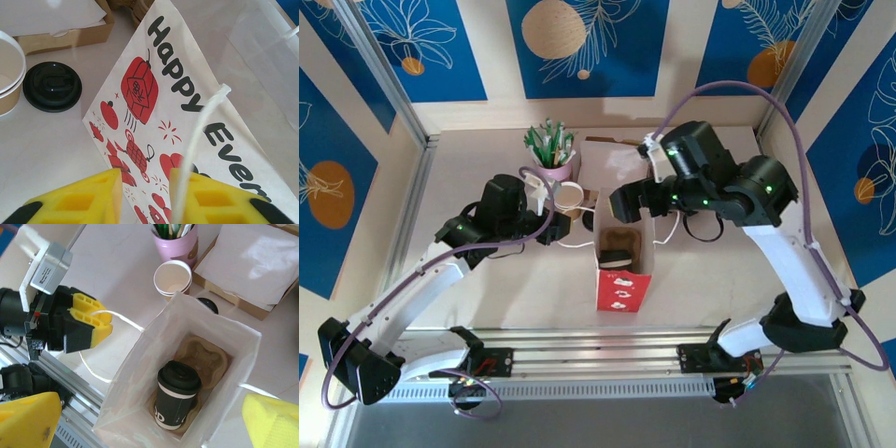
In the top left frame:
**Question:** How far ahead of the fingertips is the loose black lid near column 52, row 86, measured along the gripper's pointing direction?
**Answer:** 0.230 meters

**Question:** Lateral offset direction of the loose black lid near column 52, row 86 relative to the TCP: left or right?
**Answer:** left

